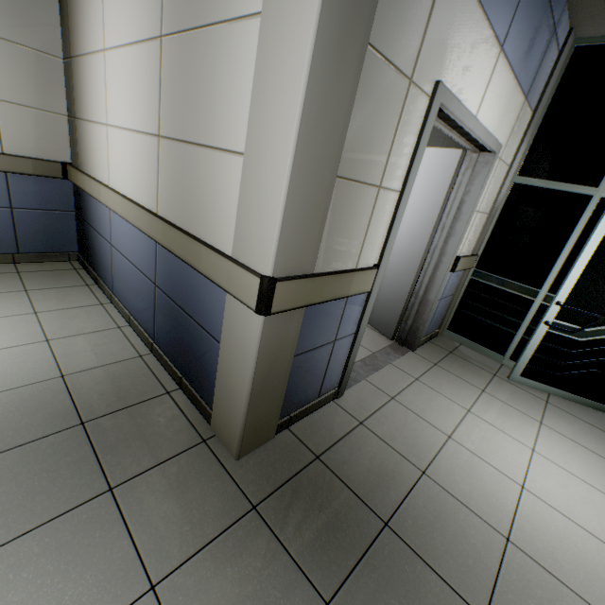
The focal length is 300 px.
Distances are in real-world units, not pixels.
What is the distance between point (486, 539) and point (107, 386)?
2485 millimetres

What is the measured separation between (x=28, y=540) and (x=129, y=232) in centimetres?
201

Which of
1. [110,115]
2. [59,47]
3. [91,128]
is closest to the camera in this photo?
[110,115]

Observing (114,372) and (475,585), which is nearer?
(475,585)

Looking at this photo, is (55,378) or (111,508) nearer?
(111,508)

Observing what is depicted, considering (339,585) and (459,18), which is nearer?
(339,585)

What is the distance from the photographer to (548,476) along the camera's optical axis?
2168 mm

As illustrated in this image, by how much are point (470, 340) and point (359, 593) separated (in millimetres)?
3348

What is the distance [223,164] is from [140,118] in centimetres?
106

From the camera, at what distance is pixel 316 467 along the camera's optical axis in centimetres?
184

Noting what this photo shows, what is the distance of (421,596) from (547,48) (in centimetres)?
403

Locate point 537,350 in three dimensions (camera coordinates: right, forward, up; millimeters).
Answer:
(2459, 3166, -500)

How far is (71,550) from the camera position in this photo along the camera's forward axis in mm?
1241

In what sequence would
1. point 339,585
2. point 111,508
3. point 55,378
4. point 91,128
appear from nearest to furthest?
point 339,585 → point 111,508 → point 55,378 → point 91,128

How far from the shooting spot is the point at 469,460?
7.05 feet

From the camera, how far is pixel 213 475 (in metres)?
1.66

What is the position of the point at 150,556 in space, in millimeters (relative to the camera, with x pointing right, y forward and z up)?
(-641, 1278, -1073)

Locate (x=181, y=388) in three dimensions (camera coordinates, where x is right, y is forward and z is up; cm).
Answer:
(-87, 218, -62)

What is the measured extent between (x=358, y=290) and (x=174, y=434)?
1.43 m

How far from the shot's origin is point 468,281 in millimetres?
3844

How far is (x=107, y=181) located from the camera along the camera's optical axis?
8.74 feet

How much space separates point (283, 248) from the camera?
130 cm

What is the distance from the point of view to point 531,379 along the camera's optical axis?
3.27 meters
